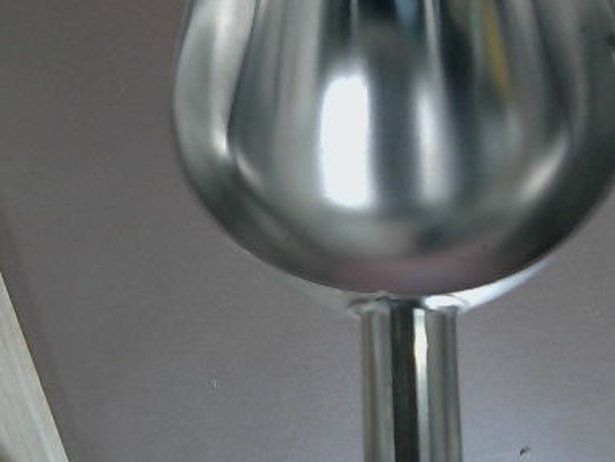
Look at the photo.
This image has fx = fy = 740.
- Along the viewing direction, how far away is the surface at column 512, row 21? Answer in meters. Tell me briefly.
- The camera sees the surface at column 512, row 21 at a depth of 0.113 m.
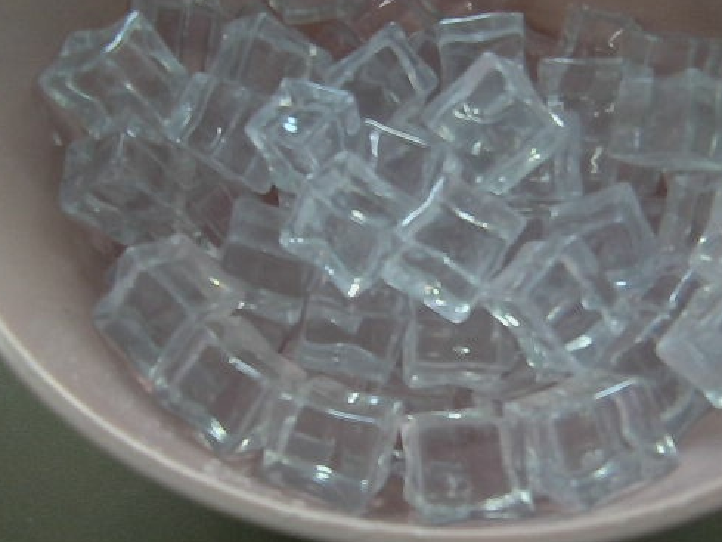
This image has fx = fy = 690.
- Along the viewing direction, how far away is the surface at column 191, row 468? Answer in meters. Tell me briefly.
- The camera sees the surface at column 191, row 468 at a depth of 0.104 m.
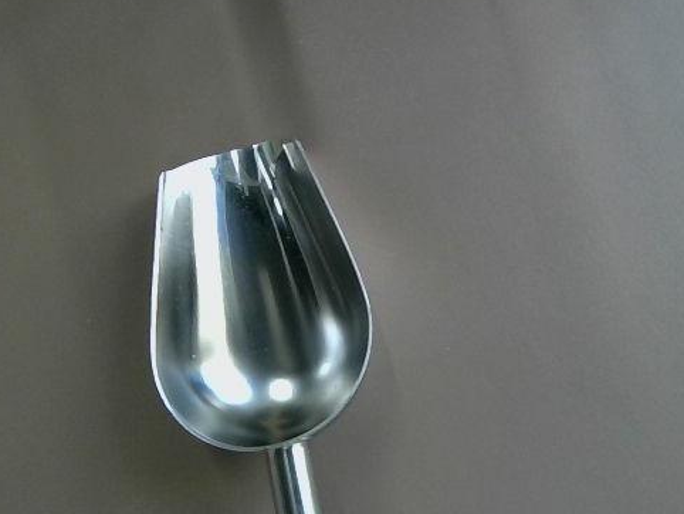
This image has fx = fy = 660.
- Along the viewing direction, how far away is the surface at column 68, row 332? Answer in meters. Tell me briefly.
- The camera sees the surface at column 68, row 332 at a depth of 0.337 m.
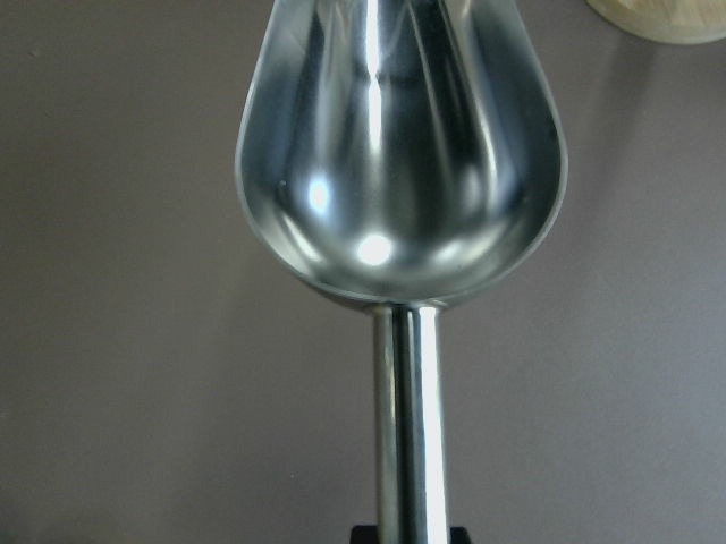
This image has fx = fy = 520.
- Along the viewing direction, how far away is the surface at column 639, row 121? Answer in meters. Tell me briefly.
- The camera sees the surface at column 639, row 121 at a depth of 0.333 m.
